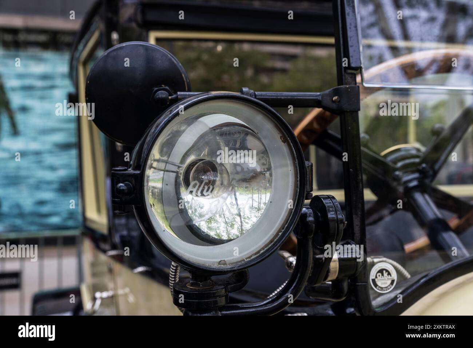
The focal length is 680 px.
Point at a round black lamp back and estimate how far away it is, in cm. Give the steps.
Position in the image: (132, 88)
Opposite edges: (99, 128), (162, 48)
Span in the image = √((162 - 99)² + (128 - 48)²) = 102 px
Actual span ≈ 12.2 cm
Depth = focal length × actual span / span in the image = 680 × 12.2 / 102 = 81.3 cm
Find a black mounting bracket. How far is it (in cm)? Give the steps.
Position in the image: (283, 98)
Opposite edges: (152, 97), (359, 100)
Span in the image = √((359 - 152)² + (100 - 97)²) = 207 px
Actual span ≈ 24.8 cm
Depth = focal length × actual span / span in the image = 680 × 24.8 / 207 = 81.5 cm
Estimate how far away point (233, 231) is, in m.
0.746
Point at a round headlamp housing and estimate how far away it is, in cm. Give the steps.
Position in the image: (218, 181)
Opposite edges: (206, 271), (234, 94)
Span in the image = √((234 - 206)² + (271 - 94)²) = 179 px
Actual span ≈ 19.5 cm
Depth = focal length × actual span / span in the image = 680 × 19.5 / 179 = 74.1 cm
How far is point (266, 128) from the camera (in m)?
0.752
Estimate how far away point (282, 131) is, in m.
0.747
